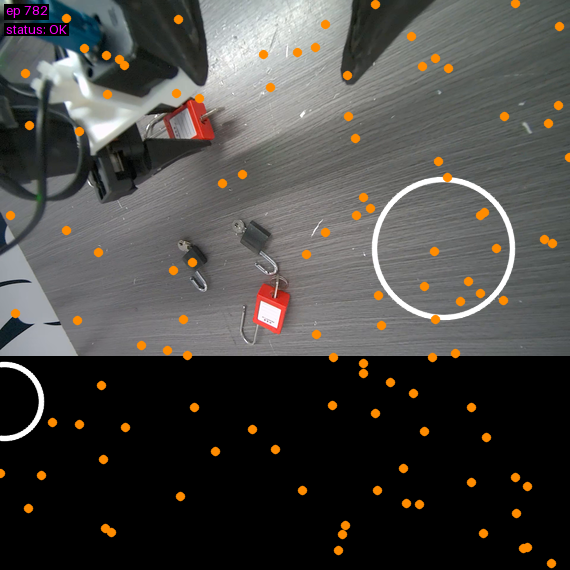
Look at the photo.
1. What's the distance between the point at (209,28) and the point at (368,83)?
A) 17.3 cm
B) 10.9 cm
A)
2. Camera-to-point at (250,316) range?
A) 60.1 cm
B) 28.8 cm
B)
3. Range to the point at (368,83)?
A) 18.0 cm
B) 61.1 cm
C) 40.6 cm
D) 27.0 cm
A)
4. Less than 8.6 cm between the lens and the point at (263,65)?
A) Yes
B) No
B)
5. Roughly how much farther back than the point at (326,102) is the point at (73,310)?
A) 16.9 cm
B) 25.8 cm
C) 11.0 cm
B)
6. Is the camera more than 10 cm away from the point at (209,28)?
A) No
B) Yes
B)
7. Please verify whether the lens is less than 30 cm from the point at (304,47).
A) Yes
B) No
A)
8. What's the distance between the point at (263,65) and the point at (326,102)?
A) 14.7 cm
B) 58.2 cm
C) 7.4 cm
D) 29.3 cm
C)
